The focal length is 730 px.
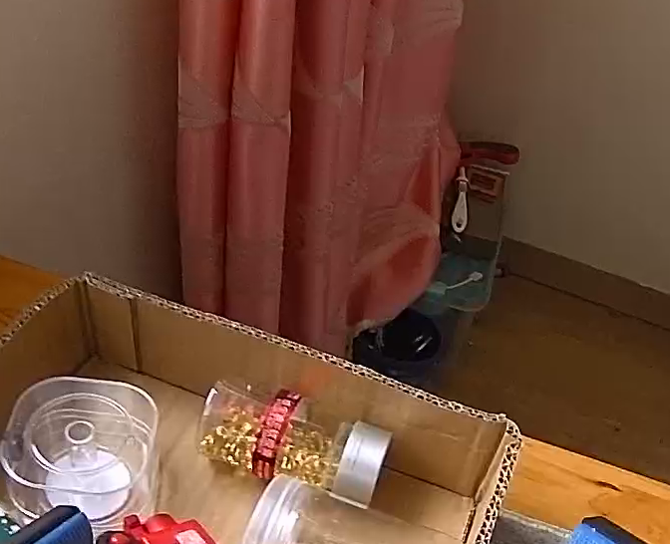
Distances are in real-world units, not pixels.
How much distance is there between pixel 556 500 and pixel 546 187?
1.042m

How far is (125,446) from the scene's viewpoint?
329mm

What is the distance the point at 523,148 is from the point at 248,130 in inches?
30.40

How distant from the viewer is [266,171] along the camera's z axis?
0.733m

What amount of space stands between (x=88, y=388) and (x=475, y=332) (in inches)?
41.20

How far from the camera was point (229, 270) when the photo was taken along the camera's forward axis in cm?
80.9

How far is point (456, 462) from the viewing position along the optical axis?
0.370m

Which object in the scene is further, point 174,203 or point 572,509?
point 174,203

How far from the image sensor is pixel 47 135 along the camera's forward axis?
600 millimetres

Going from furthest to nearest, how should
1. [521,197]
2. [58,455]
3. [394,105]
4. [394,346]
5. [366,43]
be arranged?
[521,197] → [394,346] → [394,105] → [366,43] → [58,455]

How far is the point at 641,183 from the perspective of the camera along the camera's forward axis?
1.282m

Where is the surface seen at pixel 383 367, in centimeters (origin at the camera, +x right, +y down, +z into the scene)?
(7.8, 15.3, 119.2)

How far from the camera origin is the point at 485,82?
4.246 ft

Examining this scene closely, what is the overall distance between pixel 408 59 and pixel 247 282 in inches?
14.63

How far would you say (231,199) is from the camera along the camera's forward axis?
756 mm

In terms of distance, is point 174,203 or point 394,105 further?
point 394,105

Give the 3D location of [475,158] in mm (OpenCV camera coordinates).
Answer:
(247, -203, 1295)

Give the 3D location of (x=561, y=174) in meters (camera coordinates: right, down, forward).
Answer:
(0.420, -0.186, 1.332)

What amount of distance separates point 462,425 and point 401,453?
0.138ft

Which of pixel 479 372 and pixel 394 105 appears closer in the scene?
pixel 394 105

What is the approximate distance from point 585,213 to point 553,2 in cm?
41.0

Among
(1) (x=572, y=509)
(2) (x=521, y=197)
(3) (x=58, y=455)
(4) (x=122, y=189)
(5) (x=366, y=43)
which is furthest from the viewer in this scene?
(2) (x=521, y=197)

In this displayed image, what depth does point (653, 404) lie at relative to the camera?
1.237 m
